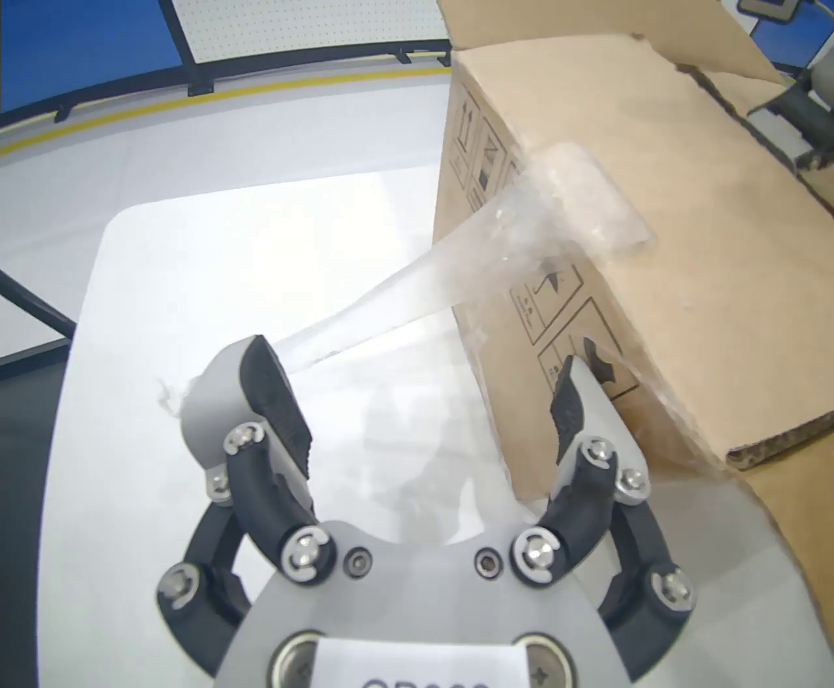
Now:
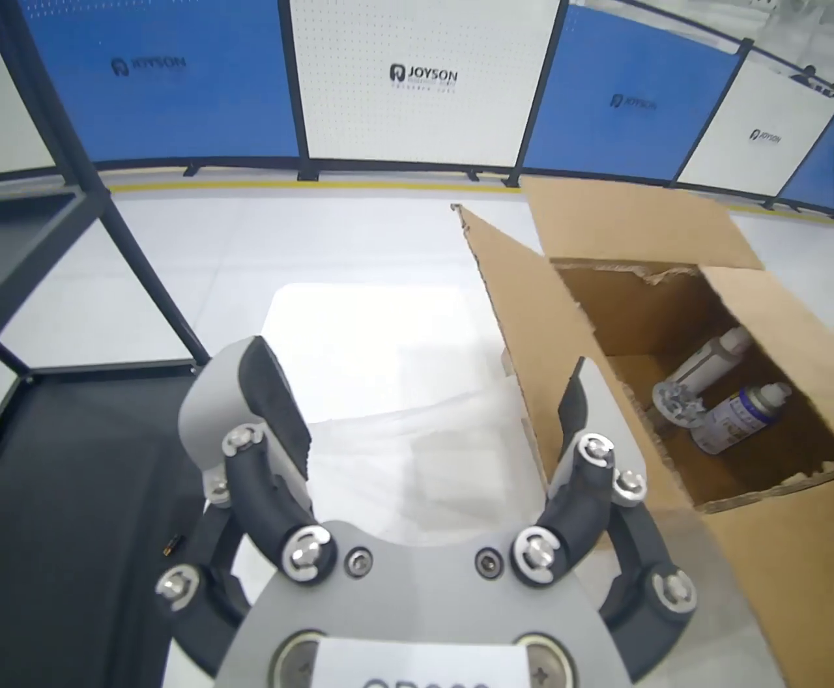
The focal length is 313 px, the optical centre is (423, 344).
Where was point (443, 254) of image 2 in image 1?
[382, 159]
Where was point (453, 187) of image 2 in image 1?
[380, 74]
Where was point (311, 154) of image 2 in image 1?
[197, 58]
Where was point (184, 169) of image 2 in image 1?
[54, 114]
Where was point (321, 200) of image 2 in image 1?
[220, 116]
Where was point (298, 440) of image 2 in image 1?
on the gripper
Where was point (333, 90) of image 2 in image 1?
out of view
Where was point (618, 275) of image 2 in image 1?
hidden
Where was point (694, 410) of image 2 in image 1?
hidden
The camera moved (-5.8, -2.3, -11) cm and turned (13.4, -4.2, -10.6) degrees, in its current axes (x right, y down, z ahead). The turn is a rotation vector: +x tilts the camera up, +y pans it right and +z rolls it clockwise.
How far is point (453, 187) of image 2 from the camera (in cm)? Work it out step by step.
Match in image 1: (380, 74)
Lens distortion: too large to triangulate
Depth ≈ 210.8 cm
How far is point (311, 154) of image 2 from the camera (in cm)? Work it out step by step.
Match in image 1: (197, 58)
Lens distortion: too large to triangulate
Depth ≈ 196.1 cm
